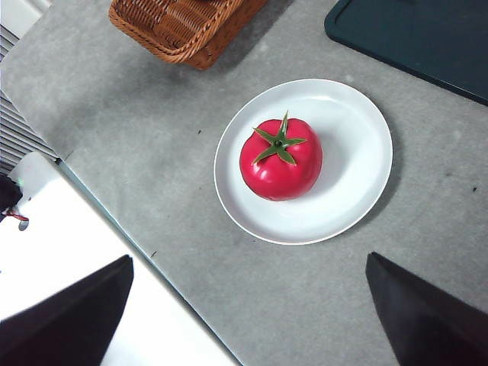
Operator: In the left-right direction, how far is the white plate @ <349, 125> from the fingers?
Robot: 0.104 m to the right
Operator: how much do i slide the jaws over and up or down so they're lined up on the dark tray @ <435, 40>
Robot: 0.192 m to the right, 0.080 m up
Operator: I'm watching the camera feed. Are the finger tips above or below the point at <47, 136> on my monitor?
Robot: below
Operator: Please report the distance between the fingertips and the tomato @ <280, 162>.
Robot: 0.192 m
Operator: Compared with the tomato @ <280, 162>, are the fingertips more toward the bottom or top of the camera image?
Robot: bottom
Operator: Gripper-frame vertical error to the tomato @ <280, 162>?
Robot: 0.022 m down
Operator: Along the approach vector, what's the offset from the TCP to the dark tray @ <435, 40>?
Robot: 0.284 m
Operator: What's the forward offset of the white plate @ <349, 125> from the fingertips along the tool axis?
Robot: 0.254 m
